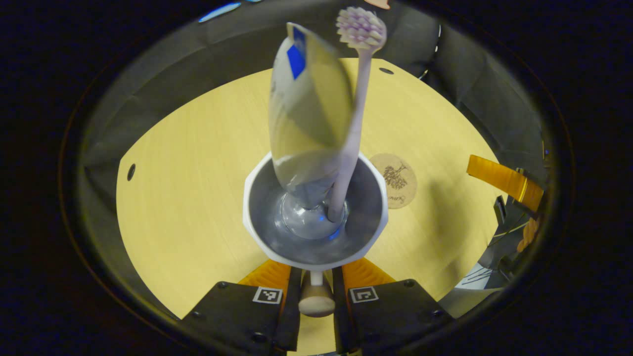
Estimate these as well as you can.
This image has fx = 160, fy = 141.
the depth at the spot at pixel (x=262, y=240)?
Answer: I'd estimate 68 millimeters.
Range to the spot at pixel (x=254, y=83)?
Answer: 342 millimeters from the camera.
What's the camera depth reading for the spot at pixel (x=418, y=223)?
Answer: 207 millimeters from the camera.
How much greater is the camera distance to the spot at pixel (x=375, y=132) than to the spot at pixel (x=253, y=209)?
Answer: Close to 201 millimeters.
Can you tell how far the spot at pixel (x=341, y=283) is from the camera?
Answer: 74 millimeters from the camera.
